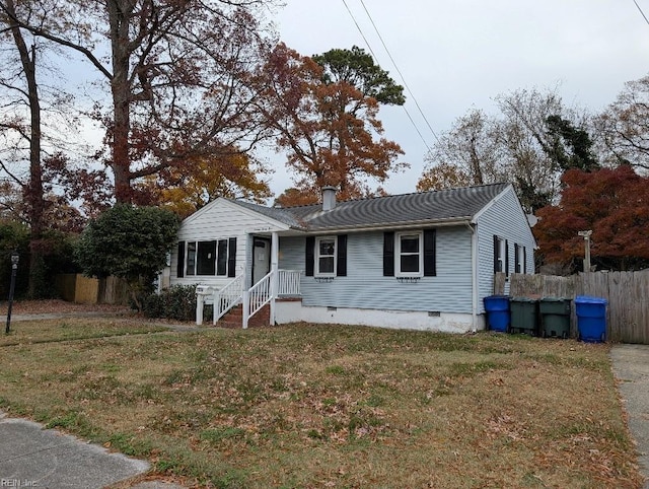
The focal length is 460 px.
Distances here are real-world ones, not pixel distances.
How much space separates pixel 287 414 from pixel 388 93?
27.5 metres

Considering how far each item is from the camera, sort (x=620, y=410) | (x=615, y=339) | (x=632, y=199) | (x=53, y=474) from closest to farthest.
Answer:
(x=53, y=474) < (x=620, y=410) < (x=615, y=339) < (x=632, y=199)

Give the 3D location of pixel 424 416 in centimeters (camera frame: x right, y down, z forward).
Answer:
(105, 181, 480)

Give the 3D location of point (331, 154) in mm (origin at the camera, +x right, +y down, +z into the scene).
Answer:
(389, -5299, 26953)

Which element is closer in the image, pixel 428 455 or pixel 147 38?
pixel 428 455

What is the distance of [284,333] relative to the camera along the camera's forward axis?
11.6 meters

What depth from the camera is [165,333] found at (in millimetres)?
11234

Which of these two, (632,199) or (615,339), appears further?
(632,199)

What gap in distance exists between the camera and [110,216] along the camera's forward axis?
48.1 ft

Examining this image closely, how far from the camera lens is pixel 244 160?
26.8 meters

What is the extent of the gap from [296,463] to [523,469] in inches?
69.7

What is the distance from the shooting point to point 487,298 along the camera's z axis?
1235cm

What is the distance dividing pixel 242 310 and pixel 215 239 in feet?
10.2

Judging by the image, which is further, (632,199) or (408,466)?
(632,199)

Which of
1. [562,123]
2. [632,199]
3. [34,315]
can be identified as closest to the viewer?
[34,315]

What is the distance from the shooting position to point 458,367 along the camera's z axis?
7.32 meters

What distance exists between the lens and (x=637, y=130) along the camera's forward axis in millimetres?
23641

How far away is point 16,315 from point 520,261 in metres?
17.5

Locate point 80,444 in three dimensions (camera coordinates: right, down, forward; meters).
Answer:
(-2.09, 1.72, 3.91)

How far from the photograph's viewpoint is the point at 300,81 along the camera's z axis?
2597cm

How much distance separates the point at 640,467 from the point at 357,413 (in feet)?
8.18

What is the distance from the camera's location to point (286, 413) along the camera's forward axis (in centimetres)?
484

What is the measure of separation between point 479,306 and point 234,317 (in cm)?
696
